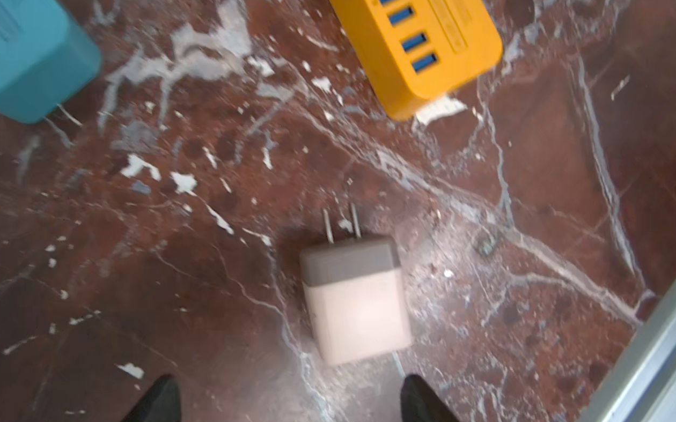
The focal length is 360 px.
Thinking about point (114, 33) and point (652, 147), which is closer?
point (114, 33)

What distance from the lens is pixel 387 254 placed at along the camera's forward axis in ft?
0.525

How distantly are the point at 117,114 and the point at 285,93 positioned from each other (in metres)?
0.082

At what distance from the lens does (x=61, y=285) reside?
5.97 inches

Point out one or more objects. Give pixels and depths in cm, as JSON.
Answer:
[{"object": "pale pink plug", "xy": [354, 300], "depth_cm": 15.5}, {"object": "aluminium rail", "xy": [669, 371], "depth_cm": 21.8}]

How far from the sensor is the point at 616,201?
21.6cm

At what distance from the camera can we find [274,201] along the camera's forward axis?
0.175m

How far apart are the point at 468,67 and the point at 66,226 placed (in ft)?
0.636

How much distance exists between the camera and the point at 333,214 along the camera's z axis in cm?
18.1

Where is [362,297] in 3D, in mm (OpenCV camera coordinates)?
(9, 34, 157)

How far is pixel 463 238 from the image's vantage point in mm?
196

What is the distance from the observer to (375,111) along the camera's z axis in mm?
187

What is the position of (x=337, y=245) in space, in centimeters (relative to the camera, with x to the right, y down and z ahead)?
(-0.1, 1.4, 15.7)

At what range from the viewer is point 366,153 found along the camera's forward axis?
186mm

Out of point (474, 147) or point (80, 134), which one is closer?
point (80, 134)

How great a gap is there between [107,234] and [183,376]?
0.071 m

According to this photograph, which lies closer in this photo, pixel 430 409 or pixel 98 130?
pixel 430 409

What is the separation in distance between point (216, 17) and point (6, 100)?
98mm
